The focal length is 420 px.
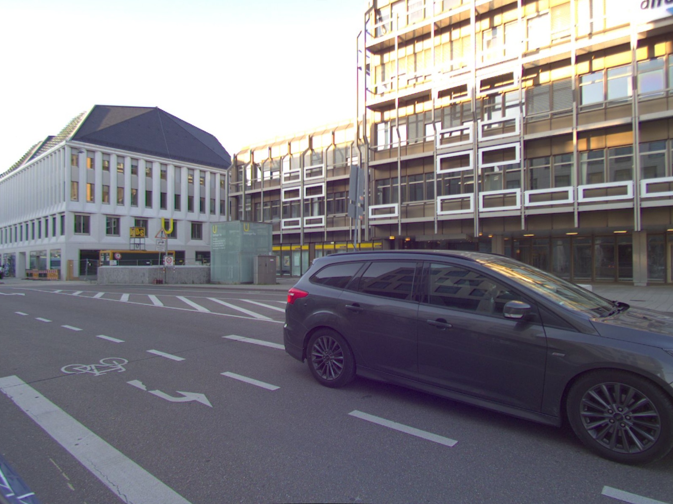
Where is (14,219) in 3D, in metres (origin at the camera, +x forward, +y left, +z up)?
(52.93, 41.60, 4.10)

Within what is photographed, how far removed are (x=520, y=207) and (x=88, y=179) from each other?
1561 inches

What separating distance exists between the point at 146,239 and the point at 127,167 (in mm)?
7699

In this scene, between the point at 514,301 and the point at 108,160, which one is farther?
the point at 108,160

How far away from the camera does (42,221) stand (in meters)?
44.5

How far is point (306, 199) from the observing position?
3563 centimetres

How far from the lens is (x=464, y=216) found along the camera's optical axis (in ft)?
82.0

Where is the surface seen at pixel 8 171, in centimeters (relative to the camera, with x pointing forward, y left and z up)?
(6004, 4804, 1152)

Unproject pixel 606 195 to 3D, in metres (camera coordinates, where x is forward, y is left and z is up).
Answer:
(21.80, -13.73, 2.79)

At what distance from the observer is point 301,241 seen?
117ft

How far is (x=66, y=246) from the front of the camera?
1558 inches

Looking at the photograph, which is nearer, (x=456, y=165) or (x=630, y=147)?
(x=630, y=147)

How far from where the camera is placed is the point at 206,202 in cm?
5151

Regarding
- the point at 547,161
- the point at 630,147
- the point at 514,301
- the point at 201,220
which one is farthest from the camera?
the point at 201,220

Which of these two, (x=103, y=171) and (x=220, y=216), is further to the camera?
(x=220, y=216)

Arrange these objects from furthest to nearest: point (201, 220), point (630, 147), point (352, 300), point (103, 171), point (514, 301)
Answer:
point (201, 220)
point (103, 171)
point (630, 147)
point (352, 300)
point (514, 301)

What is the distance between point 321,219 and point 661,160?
884 inches

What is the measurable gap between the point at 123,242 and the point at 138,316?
124 feet

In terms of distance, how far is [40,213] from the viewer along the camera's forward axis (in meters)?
45.4

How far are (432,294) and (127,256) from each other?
127 feet

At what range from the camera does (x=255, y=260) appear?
88.2 ft

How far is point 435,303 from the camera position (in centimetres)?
380

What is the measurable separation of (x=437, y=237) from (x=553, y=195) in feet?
24.6
